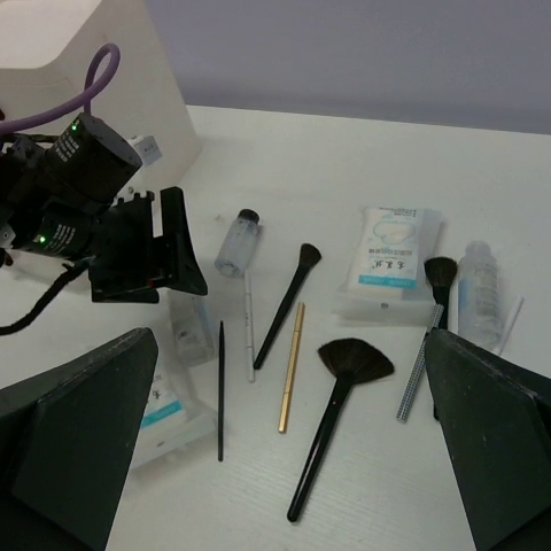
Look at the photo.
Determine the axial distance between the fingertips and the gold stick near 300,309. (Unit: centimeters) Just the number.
23.1

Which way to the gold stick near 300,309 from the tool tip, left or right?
right

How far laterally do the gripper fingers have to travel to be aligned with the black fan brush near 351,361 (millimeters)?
right: 65

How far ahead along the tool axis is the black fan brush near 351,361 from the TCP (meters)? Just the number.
0.158

